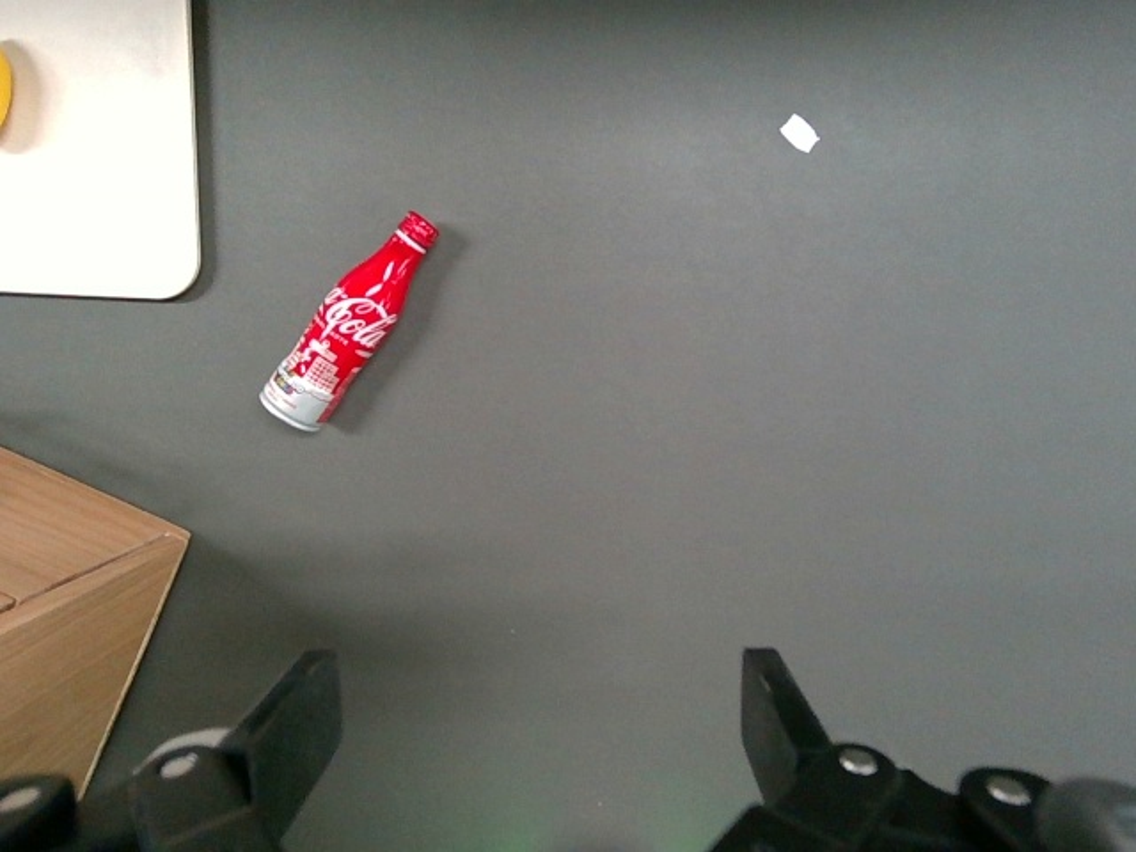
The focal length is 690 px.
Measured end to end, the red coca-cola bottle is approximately 189 millimetres.
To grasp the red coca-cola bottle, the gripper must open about 52 millimetres.
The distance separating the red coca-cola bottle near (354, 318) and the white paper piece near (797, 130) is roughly 379 millimetres.
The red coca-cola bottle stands 48 millimetres high.
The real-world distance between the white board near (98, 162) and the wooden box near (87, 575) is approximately 326 millimetres.
